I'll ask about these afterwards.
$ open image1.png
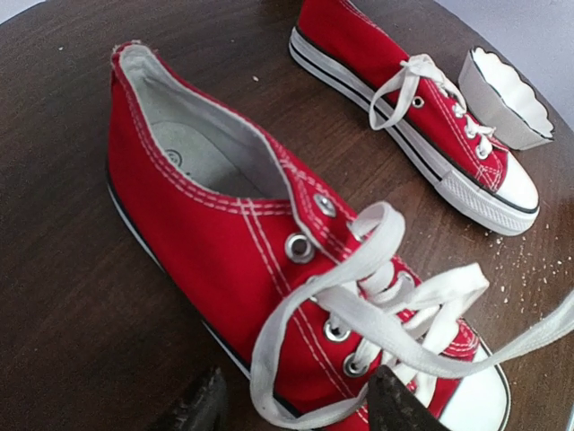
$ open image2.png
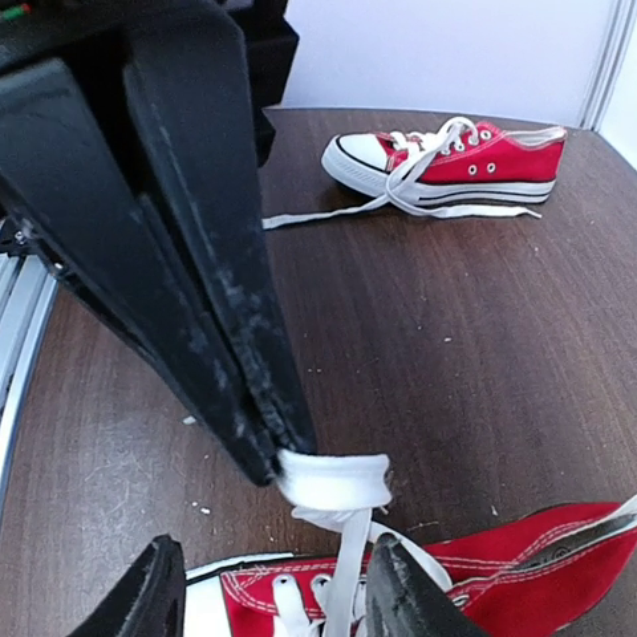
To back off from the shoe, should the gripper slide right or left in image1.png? left
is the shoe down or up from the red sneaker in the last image up
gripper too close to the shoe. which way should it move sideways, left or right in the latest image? left
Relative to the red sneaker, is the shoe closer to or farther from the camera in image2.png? farther
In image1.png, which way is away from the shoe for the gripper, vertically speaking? down
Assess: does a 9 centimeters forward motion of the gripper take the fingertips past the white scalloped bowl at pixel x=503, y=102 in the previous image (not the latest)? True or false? false
